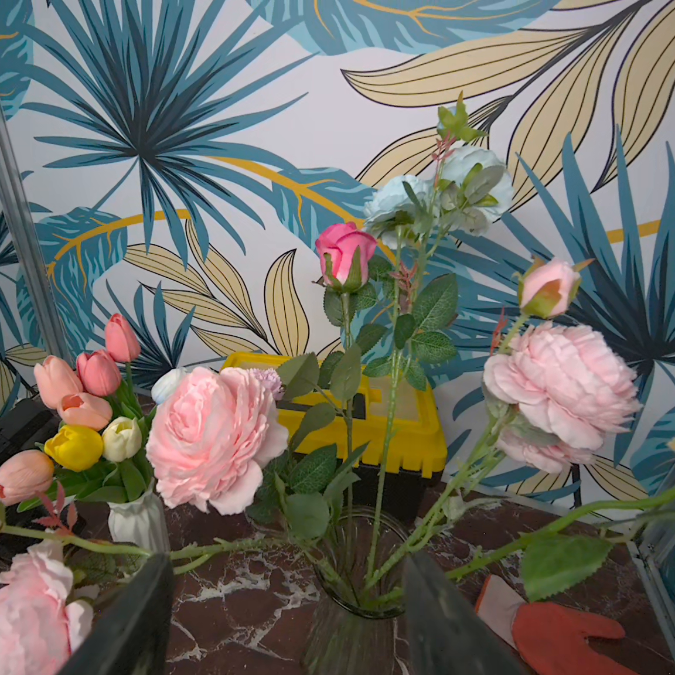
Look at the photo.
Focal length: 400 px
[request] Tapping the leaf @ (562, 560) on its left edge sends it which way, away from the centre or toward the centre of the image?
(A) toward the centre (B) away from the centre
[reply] B
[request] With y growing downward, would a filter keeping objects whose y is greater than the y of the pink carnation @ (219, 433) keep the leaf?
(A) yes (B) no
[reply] A
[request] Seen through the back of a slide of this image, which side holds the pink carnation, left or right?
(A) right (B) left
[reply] A
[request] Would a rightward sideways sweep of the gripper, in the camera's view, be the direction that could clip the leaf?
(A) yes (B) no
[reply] A
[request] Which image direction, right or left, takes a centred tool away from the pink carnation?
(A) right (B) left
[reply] A
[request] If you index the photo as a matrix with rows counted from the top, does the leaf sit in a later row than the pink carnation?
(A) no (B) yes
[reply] B
